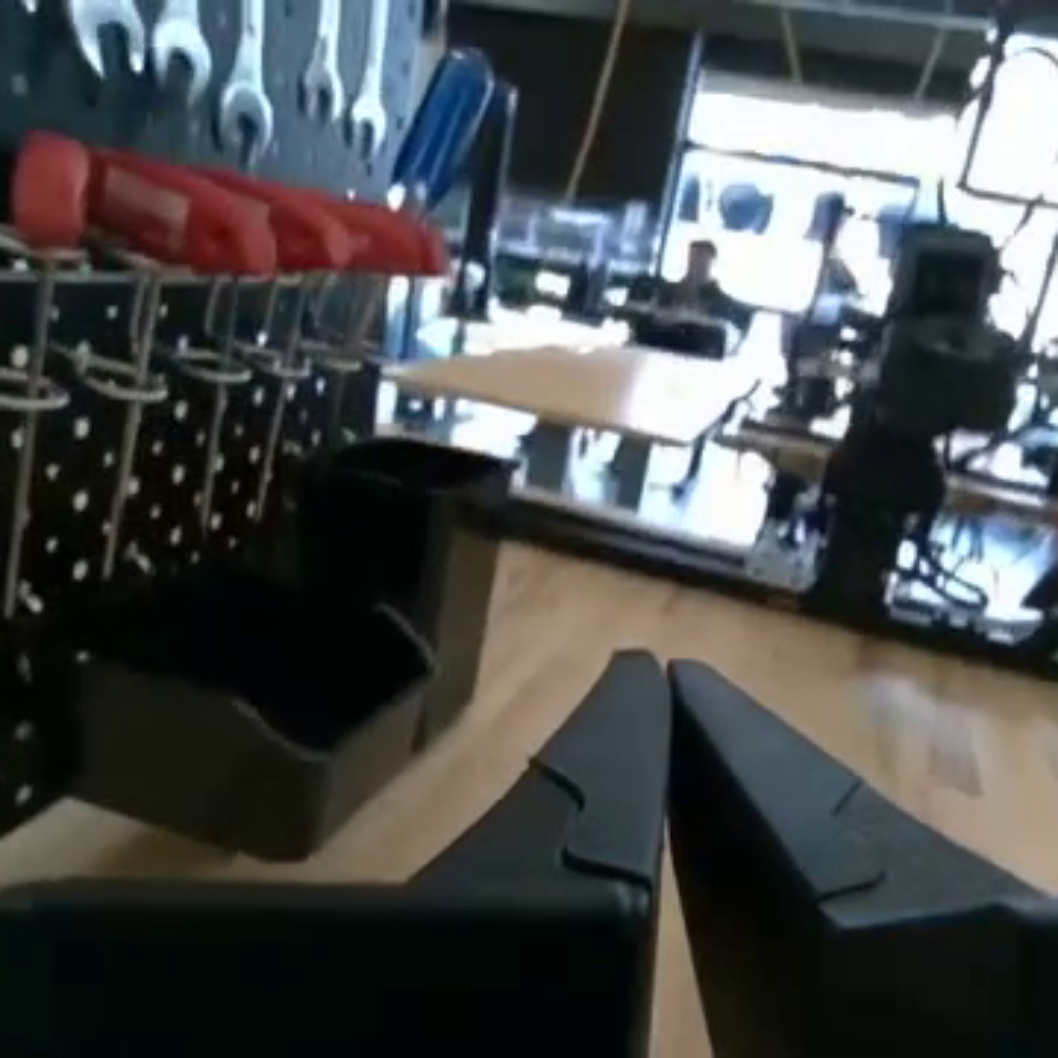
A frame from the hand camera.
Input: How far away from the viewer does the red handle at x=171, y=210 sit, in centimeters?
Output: 29.9 cm.
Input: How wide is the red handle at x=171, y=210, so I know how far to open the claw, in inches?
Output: 1.1 in.
